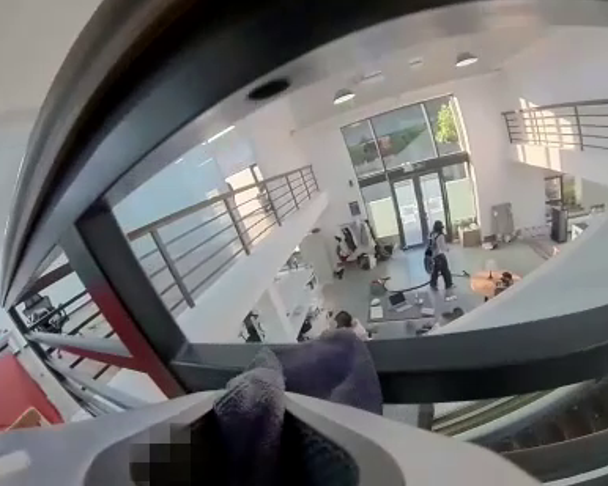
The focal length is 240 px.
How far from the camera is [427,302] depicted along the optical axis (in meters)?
4.177

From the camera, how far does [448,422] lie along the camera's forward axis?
1.884 metres

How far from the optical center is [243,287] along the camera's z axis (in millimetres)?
2539

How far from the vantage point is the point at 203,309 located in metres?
2.030

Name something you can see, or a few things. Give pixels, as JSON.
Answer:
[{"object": "handrail", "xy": [255, 36]}, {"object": "cloth", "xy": [326, 368]}]

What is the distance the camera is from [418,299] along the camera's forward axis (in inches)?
169.33
